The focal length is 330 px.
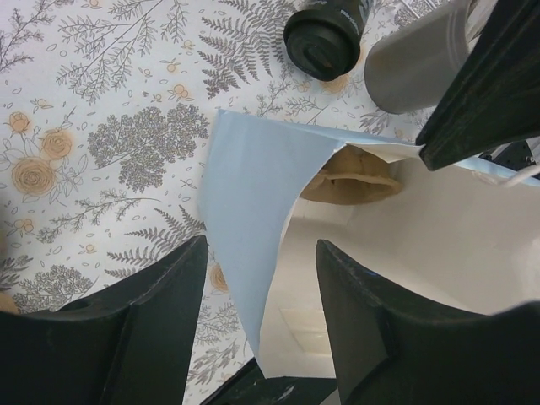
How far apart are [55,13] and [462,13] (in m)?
0.392

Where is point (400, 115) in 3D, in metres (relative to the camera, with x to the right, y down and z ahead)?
(0.193, -0.127, 0.464)

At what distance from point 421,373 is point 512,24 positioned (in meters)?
0.110

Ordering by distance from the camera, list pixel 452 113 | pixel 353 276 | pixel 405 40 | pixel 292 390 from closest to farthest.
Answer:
pixel 353 276 < pixel 452 113 < pixel 405 40 < pixel 292 390

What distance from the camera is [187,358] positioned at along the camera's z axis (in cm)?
11.3

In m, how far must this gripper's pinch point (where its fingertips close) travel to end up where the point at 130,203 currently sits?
0.269

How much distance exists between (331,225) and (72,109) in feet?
1.052

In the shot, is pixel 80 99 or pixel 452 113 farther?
pixel 80 99

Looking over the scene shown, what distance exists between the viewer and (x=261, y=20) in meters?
0.393

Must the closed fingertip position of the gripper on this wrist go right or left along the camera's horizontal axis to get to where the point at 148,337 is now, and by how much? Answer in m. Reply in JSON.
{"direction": "left", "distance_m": 0.025}

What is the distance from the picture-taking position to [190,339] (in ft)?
0.383

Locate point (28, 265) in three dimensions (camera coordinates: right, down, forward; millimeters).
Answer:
(-251, 64, 349)

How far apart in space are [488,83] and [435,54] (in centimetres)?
26.3

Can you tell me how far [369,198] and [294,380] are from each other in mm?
277

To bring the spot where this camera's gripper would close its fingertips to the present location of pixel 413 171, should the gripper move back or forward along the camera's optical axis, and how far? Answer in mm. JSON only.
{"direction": "forward", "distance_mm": 184}

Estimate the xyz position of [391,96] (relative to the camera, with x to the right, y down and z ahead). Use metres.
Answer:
(0.162, -0.138, 0.418)

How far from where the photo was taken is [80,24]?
1.111ft

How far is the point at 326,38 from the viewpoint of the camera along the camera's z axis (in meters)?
0.340

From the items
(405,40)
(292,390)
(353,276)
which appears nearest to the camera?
(353,276)

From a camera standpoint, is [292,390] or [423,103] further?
[292,390]

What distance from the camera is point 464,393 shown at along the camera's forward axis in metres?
0.045

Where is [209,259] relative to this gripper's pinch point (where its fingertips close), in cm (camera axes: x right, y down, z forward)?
(-6.5, 4.8, 25.8)

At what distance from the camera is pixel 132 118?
363 mm

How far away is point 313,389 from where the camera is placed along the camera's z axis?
0.473m

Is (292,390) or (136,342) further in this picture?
(292,390)

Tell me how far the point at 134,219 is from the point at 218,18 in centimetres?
25.0

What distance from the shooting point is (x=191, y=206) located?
1.288 ft
